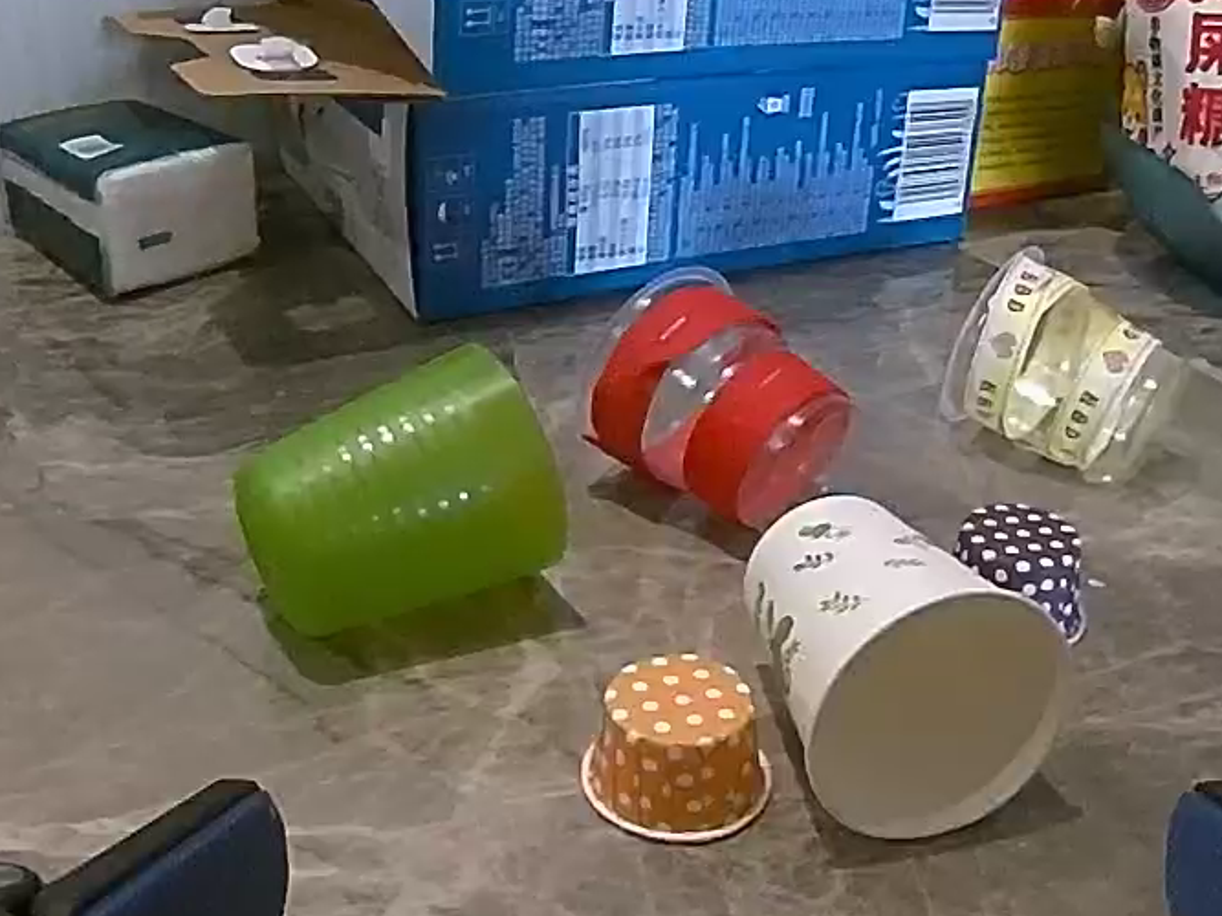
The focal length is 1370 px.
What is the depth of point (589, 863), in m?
0.33
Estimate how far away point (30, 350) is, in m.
0.55
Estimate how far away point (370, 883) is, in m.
0.31
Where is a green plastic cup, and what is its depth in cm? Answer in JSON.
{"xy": [424, 491], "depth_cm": 37.9}
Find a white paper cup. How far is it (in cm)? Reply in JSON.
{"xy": [922, 682], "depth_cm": 31.9}
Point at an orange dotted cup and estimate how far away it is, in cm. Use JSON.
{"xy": [678, 764], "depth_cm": 32.8}
